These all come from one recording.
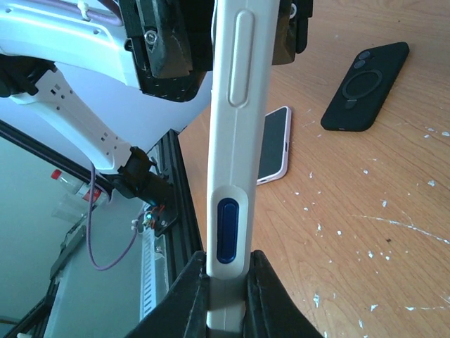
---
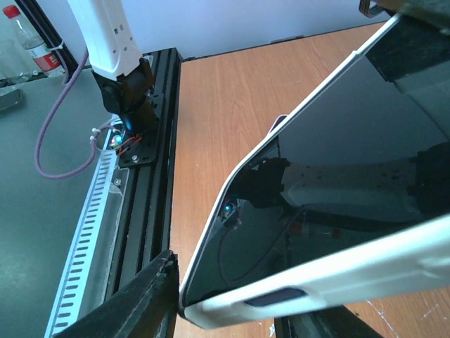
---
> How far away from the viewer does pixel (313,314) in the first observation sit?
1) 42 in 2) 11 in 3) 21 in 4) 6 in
2)
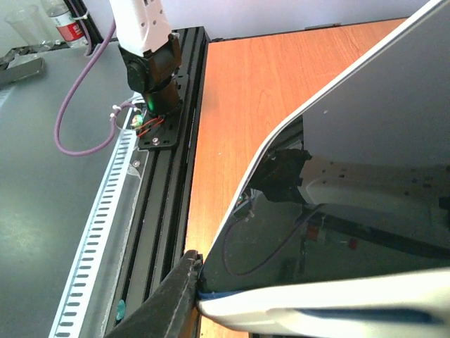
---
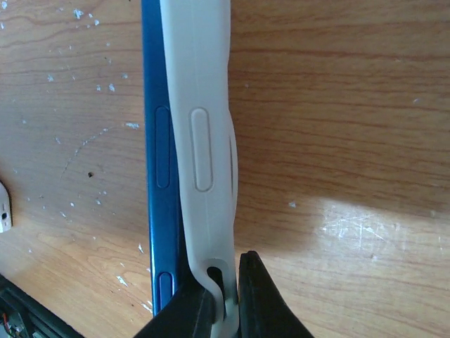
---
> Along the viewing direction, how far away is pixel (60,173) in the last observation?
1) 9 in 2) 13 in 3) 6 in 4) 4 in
1)
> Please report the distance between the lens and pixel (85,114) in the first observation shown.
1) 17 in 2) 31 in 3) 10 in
1)
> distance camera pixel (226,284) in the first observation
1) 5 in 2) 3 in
2)
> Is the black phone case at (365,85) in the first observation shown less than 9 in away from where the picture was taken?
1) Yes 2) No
2)
